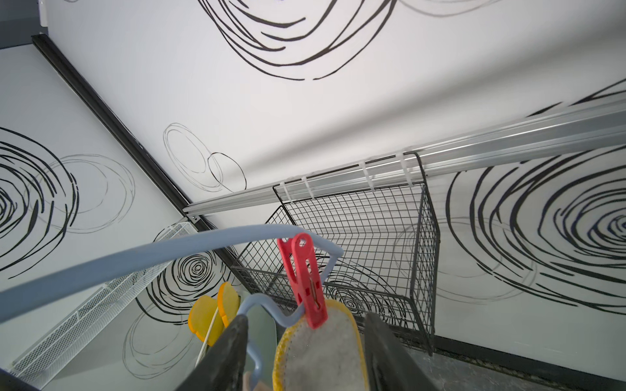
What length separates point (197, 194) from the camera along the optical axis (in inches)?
27.07

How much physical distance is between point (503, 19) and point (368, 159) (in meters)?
0.171

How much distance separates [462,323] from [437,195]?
11.36 inches

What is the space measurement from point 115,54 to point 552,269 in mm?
847

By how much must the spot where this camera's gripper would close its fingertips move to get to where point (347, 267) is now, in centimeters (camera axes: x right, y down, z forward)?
(9.6, 11.2, 43.1)

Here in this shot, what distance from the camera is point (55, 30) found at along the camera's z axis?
0.505 m

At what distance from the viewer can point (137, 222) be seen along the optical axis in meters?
0.651

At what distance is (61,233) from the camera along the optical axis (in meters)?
0.537

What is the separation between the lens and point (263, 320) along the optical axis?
0.627 metres

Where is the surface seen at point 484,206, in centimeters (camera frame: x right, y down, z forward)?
(24.6, 1.5, 30.1)

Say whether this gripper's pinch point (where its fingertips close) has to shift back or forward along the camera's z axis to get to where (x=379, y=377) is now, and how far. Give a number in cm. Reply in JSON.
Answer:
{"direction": "back", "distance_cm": 1.7}

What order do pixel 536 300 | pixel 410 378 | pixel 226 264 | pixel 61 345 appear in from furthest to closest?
pixel 226 264 > pixel 61 345 > pixel 536 300 > pixel 410 378

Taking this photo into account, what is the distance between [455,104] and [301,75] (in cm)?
18.9

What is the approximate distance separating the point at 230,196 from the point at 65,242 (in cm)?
42.2

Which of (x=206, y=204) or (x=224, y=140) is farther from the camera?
(x=206, y=204)

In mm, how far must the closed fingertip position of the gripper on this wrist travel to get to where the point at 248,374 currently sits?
100

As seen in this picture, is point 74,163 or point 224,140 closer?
point 224,140

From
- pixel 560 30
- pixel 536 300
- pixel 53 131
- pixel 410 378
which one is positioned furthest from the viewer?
pixel 53 131

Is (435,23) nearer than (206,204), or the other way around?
(435,23)

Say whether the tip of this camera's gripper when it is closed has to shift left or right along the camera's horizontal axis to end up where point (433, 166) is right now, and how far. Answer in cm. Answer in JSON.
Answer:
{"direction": "right", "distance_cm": 15.1}

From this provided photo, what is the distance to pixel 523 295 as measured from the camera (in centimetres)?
34.8

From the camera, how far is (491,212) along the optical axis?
11.91 inches

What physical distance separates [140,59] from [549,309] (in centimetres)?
81.9

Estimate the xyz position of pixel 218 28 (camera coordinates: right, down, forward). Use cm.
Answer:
(-12.4, -21.9, 30.9)

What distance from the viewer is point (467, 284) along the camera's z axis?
15.40 inches

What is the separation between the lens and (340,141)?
33.0 cm

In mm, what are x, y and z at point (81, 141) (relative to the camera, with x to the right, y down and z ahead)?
(-602, -132, 582)
